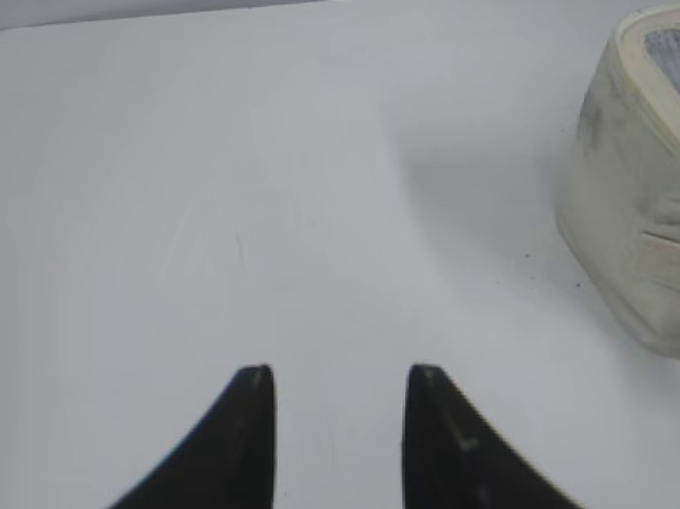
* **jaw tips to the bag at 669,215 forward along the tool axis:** 8.7 inches
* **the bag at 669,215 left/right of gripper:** right
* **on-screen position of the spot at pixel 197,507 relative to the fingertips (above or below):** below
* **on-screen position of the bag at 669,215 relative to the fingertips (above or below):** above
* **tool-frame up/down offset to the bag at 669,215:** 1.6 inches down
